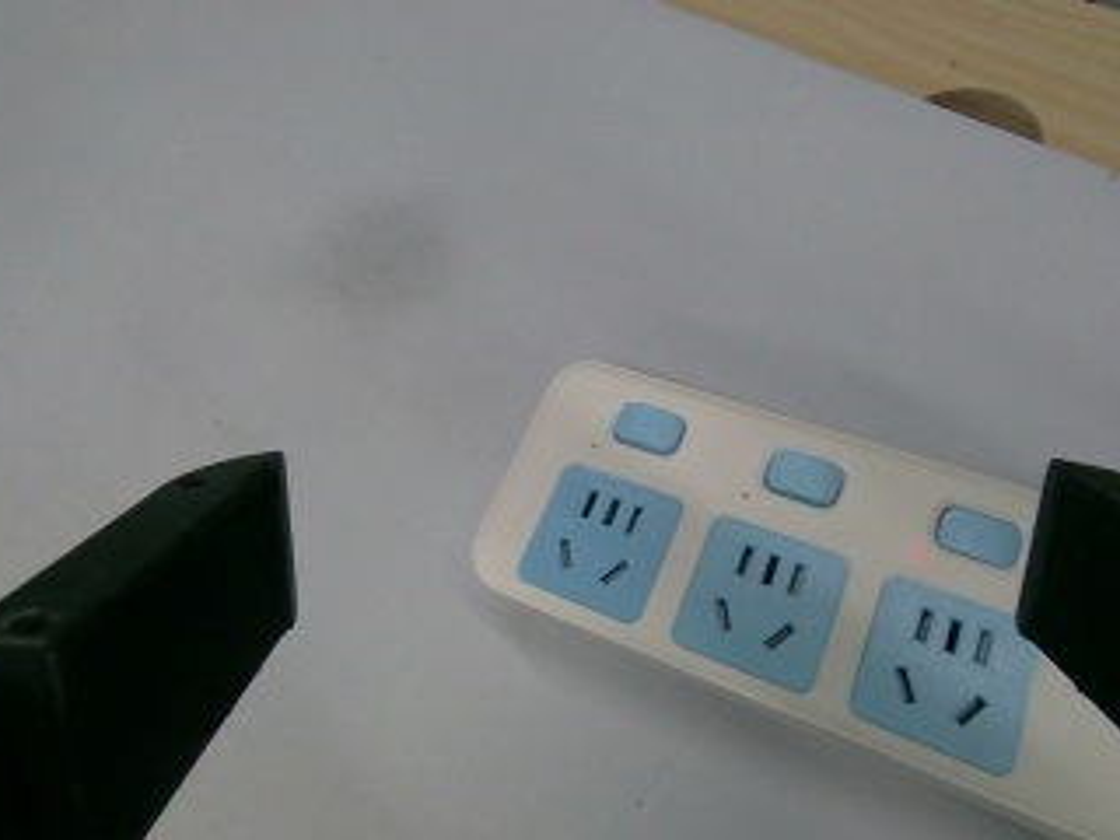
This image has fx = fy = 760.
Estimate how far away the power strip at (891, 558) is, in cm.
18.0
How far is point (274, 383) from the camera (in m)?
0.270
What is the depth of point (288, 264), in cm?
29.2
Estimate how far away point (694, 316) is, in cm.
24.8
